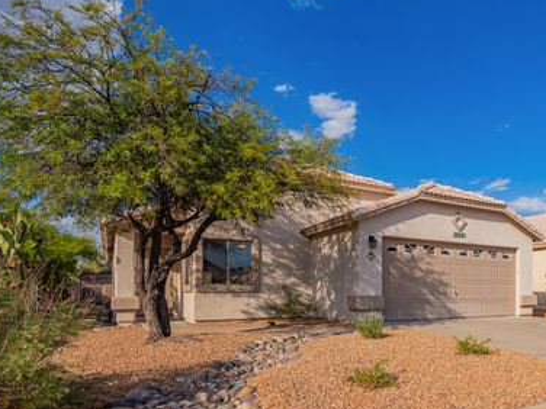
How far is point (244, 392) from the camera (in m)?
6.867
